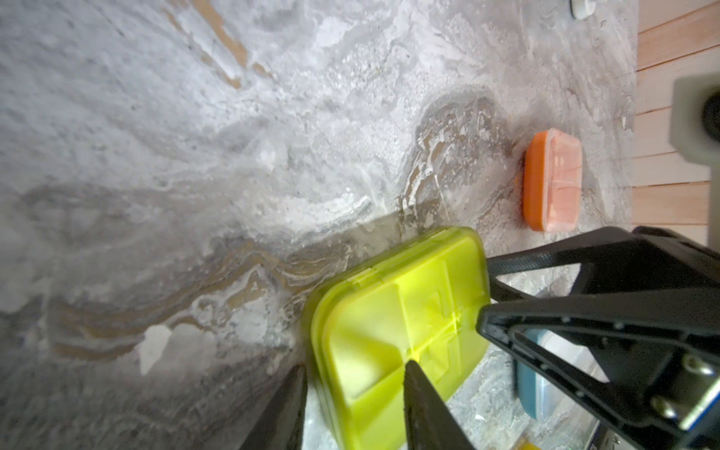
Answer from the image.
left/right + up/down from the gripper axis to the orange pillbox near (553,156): 14.0 centimetres to the right; 5.1 centimetres up
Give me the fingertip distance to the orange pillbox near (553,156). ~18.9 centimetres
